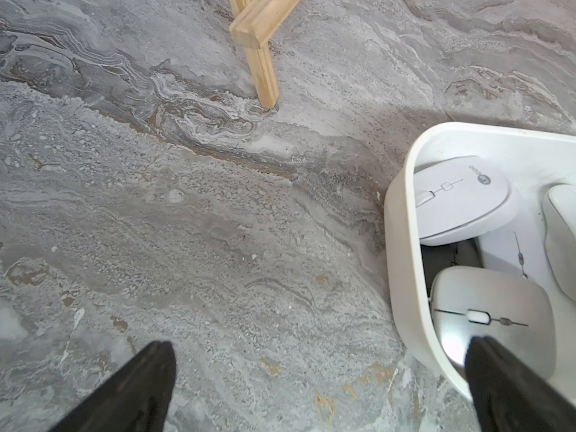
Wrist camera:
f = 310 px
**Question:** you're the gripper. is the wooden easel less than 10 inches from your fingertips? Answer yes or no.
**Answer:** yes

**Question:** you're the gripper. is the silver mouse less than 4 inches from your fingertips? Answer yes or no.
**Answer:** no

